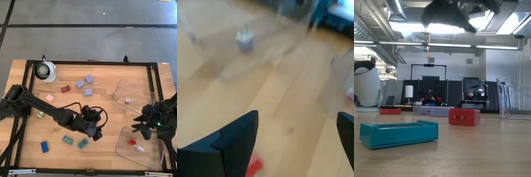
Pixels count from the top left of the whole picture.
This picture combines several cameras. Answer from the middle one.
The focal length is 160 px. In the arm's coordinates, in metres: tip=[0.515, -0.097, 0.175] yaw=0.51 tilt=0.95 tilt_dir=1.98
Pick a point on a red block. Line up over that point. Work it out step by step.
Red block: pixel (254, 165)
Where the gripper would land: (272, 163)
Offset right in the picture ≈ -0.028 m
Offset up in the picture ≈ -0.007 m
Picture right, in the arm's axes = (cos(yaw), sin(yaw)) = (cos(0.51), sin(0.51)) = (0.873, 0.488)
Picture up, in the arm's axes = (-sin(yaw), cos(yaw)) = (-0.488, 0.873)
Move = offset right * picture right + offset up * picture up = -0.028 * (0.873, 0.488) + (-0.007) * (-0.488, 0.873) = (-0.021, -0.020) m
Goal = tip + move = (0.515, -0.097) + (-0.021, -0.020) = (0.494, -0.117) m
Distance to move = sqrt((-0.021)^2 + (-0.020)^2) = 0.029 m
Lined up before the move (within 0.02 m)? 0.029 >= 0.02, so no
